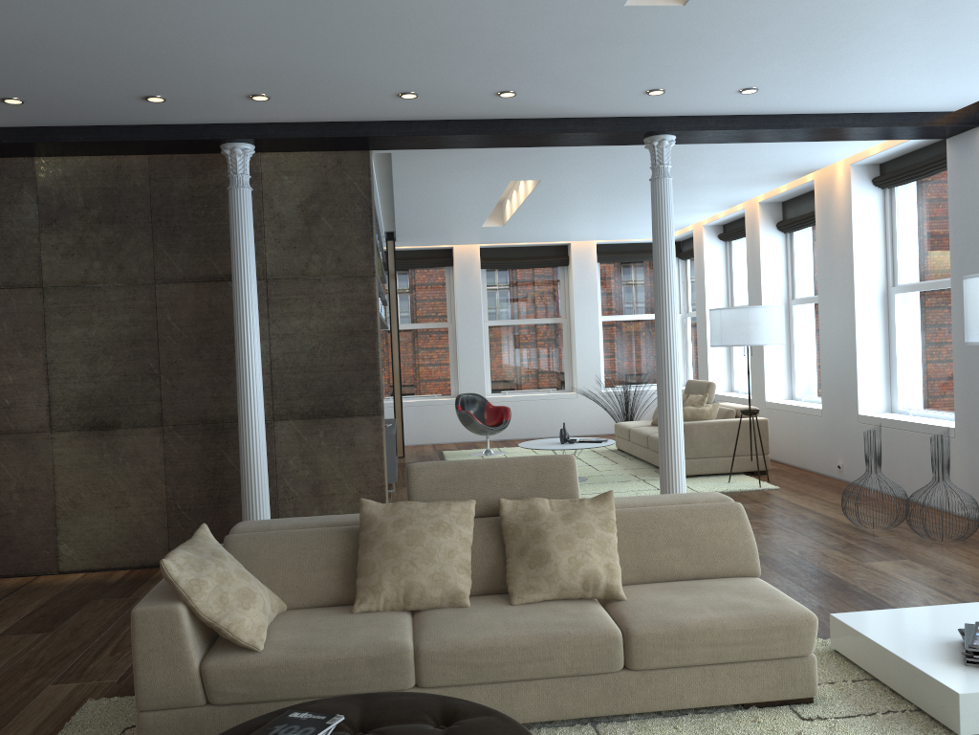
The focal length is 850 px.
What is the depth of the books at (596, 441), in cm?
895.2
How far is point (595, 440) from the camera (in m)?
8.969
